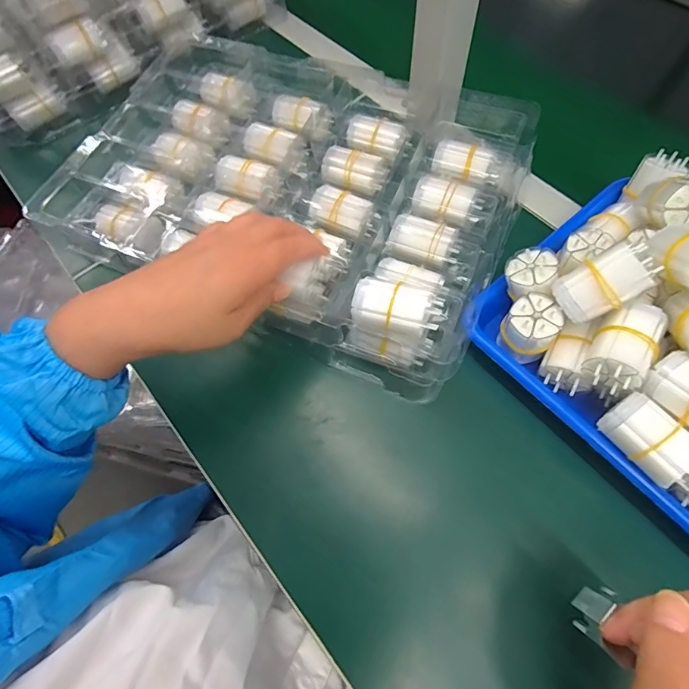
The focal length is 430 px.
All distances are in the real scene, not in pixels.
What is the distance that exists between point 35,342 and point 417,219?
1.018ft

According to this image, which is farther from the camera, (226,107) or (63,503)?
(226,107)

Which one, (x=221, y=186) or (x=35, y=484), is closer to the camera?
(x=35, y=484)

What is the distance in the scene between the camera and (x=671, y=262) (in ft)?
0.979

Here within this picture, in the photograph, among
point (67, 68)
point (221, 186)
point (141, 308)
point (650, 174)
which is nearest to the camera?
point (141, 308)

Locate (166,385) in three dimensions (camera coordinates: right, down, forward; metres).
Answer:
(-0.157, 0.036, 0.380)

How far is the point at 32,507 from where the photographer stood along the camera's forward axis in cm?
31.3

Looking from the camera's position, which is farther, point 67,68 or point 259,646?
point 67,68

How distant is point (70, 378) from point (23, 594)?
124mm

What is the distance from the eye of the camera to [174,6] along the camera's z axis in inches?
20.87

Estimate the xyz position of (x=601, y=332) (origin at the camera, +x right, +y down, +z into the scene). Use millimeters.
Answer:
(187, -9, 313)

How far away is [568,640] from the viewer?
30.1cm

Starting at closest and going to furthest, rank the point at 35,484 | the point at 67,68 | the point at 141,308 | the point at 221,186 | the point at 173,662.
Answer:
1. the point at 173,662
2. the point at 141,308
3. the point at 35,484
4. the point at 221,186
5. the point at 67,68

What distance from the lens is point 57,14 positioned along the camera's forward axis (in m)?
0.485

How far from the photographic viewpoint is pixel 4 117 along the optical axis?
1.664 feet

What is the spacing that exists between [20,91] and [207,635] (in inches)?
23.93

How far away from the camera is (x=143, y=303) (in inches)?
10.39

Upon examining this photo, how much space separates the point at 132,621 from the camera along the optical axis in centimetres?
21.1

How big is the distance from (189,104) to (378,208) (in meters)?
0.257

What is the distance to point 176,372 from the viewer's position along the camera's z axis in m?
0.386

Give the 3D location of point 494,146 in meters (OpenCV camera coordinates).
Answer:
(0.149, -0.196, 0.427)

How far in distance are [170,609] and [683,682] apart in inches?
9.08

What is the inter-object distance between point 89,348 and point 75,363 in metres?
0.013
